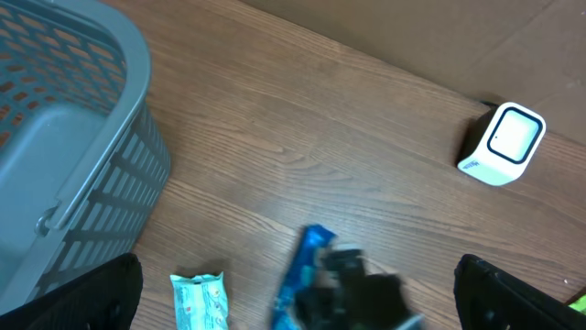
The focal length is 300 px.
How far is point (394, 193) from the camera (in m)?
0.53
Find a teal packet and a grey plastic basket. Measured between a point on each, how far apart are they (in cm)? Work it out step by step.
Teal packet: at (198, 291), depth ≈ 41.2 cm
Grey plastic basket: at (86, 163), depth ≈ 21.6 cm
Gap across the image ≈ 17.8 cm
Depth gap = 41.2 - 21.6 = 19.6 cm
Total distance = sqrt(gap across the image^2 + depth gap^2) = sqrt(17.8^2 + 19.6^2) = 26.5 cm
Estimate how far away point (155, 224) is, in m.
0.46
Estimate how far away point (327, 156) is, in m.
0.53
